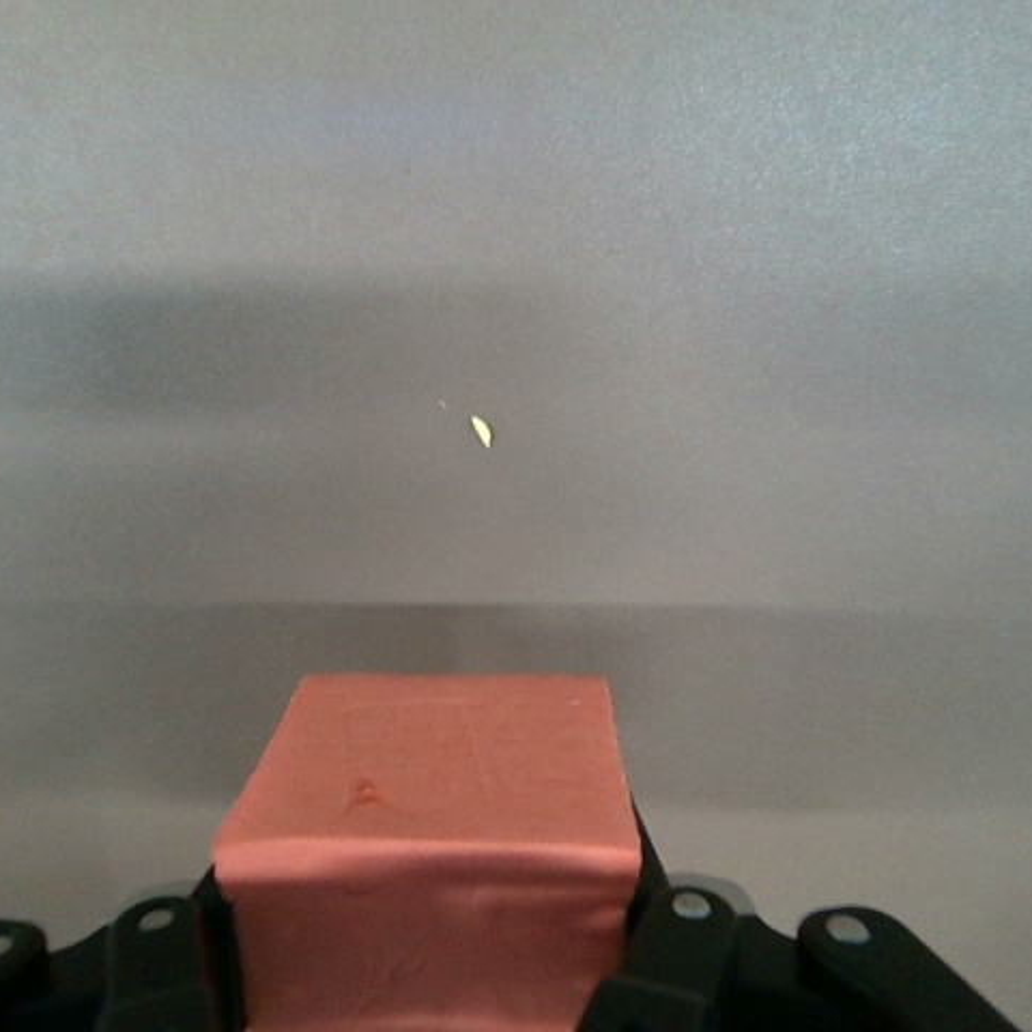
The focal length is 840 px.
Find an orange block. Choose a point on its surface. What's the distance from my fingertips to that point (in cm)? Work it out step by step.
Where the fingertips would meet: pixel (446, 822), depth: about 16.4 cm
Orange block: pixel (426, 848), depth: about 11.6 cm
Forward = object depth - fingertip depth = 11.6 - 16.4 = -4.8 cm
Right of the fingertips: about 0.0 cm
Down from the fingertips: about -1.4 cm
Total distance = sqrt(forward^2 + right^2 + down^2) = sqrt((-4.8)^2 + 0.0^2 + (-1.4)^2) = 5.0 cm
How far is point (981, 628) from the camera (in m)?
0.223
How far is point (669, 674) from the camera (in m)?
0.230
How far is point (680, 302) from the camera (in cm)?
19.9
